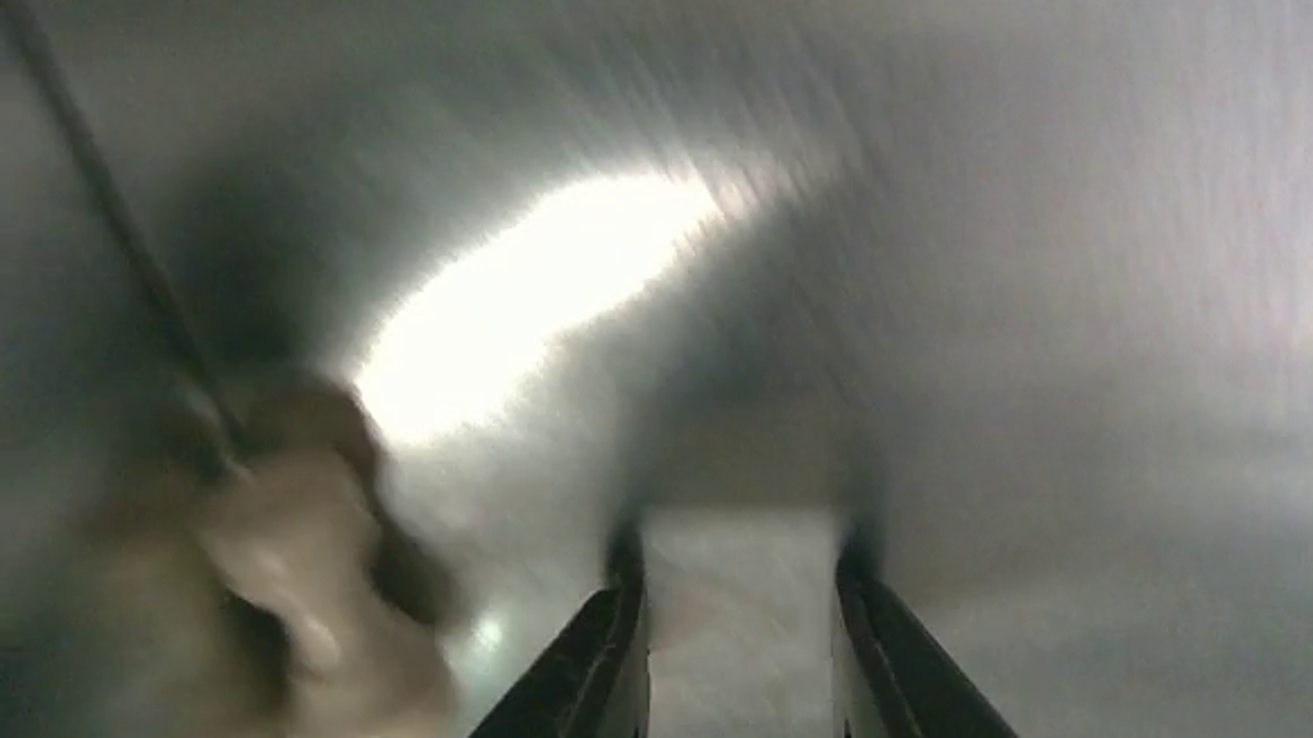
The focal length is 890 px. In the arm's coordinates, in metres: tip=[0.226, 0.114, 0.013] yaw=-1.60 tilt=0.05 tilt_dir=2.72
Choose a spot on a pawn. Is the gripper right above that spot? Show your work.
Pawn: at (288, 528)
Going straight down, the gripper lands at: (741, 598)
Offset right in the image ≈ -0.041 m
Offset up in the image ≈ 0.021 m
Image right, in the arm's axes = (cos(yaw), sin(yaw)) = (cos(-1.60), sin(-1.60)) = (-0.029, -1.000)
Image up, in the arm's axes = (-sin(yaw), cos(yaw)) = (1.000, -0.029)
Move = offset right · image right + offset up · image up = -0.041 · (-0.029, -1.000) + 0.021 · (1.000, -0.029) = (0.022, 0.040) m
Target = tip + move = (0.226, 0.114) + (0.022, 0.040) = (0.248, 0.154) m
Length of the move = √(0.022² + 0.040²) = 0.046 m
Lined up (within 0.02 m)? 0.046 ≥ 0.02, so no
